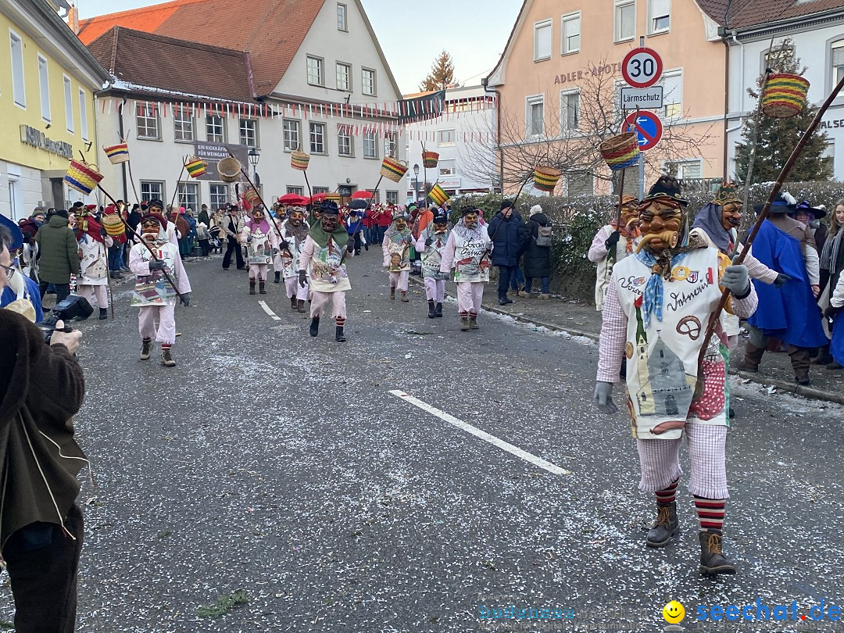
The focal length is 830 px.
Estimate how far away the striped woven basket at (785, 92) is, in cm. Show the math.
Edges: (762, 95), (807, 95)
Physical span ≈ 25.4 cm
Span in the image = 807 − 762 = 45 px
Depth = focal length × physical span ÷ span in the image = 830 × 25.4 ÷ 45 = 468.5 cm
